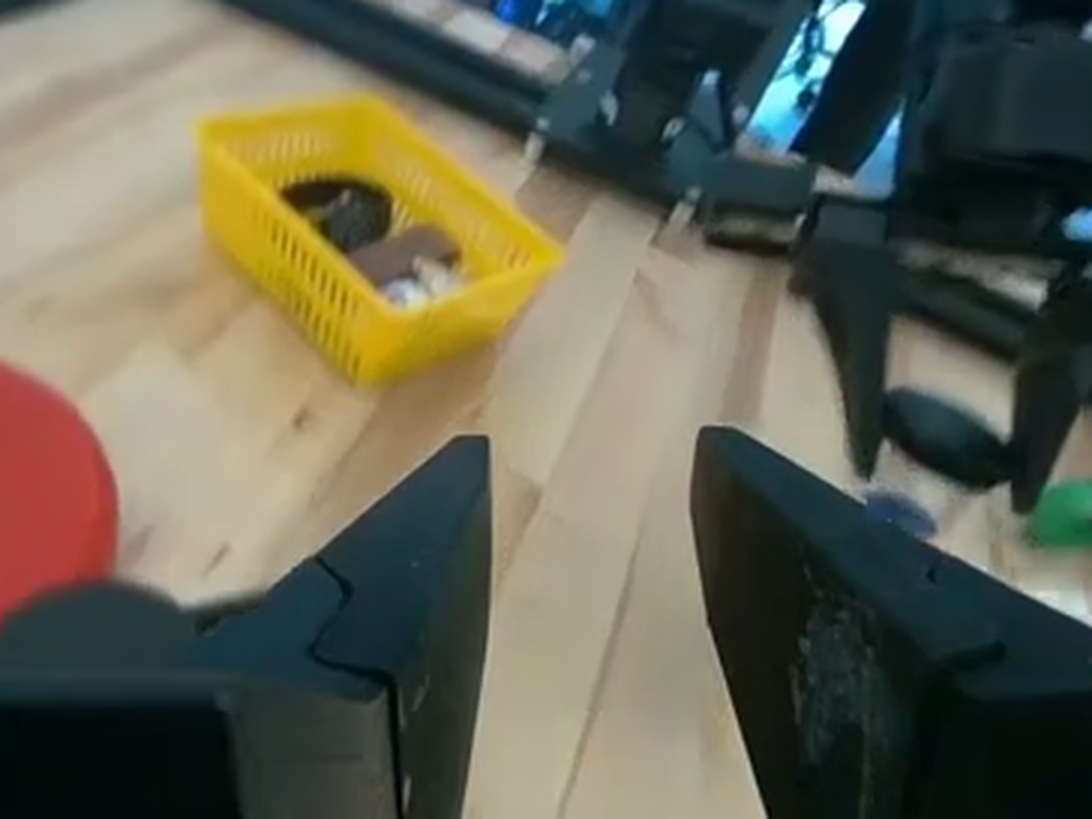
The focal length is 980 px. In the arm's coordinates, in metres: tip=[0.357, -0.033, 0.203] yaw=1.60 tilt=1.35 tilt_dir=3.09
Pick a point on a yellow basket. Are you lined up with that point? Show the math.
Yellow basket: at (283, 145)
Spot straight below the gripper: below the image
Gap right in the image ≈ -0.076 m
Gap up in the image ≈ 0.369 m
Image right, in the arm's axes = (cos(yaw), sin(yaw)) = (cos(1.60), sin(1.60)) = (-0.029, 1.000)
Image up, in the arm's axes = (-sin(yaw), cos(yaw)) = (-1.000, -0.029)
Move = gap right × image right + gap up × image up = -0.076 × (-0.029, 1.000) + 0.369 × (-1.000, -0.029) = (-0.367, -0.087) m
Goal = tip + move = (0.357, -0.033) + (-0.367, -0.087) = (-0.010, -0.120) m
Length of the move = √((-0.367)² + (-0.087)²) = 0.377 m
Lined up (within 0.02 m)? 0.377 ≥ 0.02, so no
